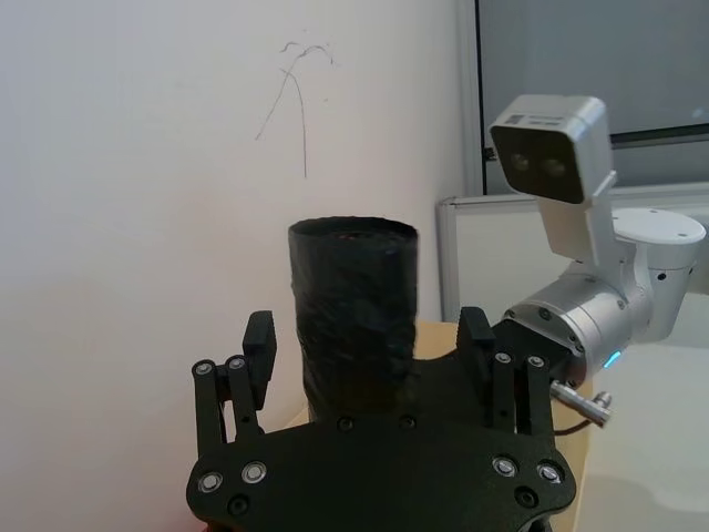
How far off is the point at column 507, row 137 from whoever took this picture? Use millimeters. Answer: 176 millimeters.
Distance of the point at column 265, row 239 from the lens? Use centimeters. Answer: 40.6 centimeters.
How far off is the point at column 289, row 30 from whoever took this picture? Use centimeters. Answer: 42.1 centimeters.
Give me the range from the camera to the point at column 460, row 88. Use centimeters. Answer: 87.1 centimeters.
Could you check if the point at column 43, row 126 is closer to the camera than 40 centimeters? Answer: Yes.
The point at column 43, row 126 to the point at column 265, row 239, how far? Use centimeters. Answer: 19.6 centimeters.
